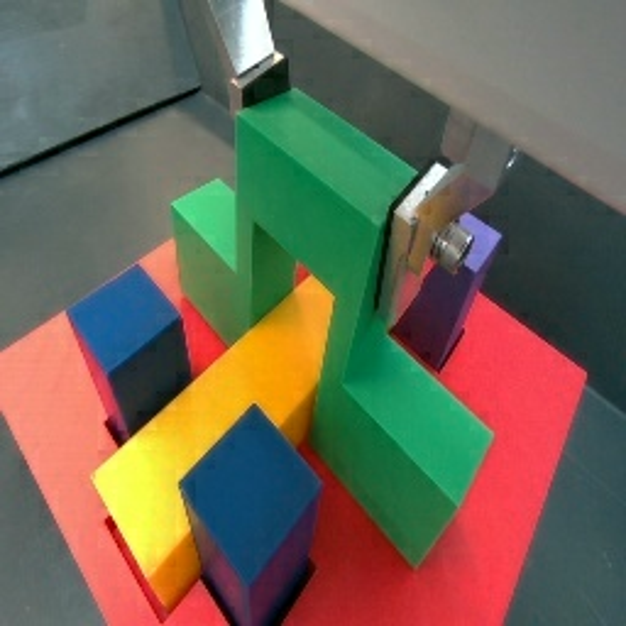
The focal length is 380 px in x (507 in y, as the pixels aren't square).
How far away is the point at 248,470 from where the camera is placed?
0.111m

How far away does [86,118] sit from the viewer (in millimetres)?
389

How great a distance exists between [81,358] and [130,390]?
74 mm

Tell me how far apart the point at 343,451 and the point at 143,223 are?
0.833 ft

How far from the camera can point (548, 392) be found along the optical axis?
20.6 cm

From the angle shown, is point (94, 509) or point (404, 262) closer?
point (404, 262)

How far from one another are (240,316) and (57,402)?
0.301 feet

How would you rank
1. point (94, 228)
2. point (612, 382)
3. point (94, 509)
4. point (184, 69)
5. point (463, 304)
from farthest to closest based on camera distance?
point (184, 69) → point (94, 228) → point (612, 382) → point (463, 304) → point (94, 509)

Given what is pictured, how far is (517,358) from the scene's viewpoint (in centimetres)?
21.7

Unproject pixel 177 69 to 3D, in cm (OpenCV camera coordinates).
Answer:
(-15.3, -21.6, 44.9)

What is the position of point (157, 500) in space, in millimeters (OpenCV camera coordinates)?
(-51, 49, 132)

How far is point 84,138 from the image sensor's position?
394mm

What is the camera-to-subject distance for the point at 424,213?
10.1 cm

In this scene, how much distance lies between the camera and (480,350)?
21.8 cm

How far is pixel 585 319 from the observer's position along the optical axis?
0.270 m

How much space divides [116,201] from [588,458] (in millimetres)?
398

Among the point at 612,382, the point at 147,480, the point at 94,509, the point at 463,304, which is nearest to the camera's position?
the point at 147,480

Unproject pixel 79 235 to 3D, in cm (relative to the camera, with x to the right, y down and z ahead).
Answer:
(-18.9, -4.8, 31.6)

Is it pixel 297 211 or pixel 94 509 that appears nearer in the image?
pixel 297 211

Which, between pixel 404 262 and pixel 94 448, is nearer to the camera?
pixel 404 262

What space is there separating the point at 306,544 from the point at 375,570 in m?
0.040

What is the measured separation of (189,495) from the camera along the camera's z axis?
107 mm

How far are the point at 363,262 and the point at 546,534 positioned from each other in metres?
0.198
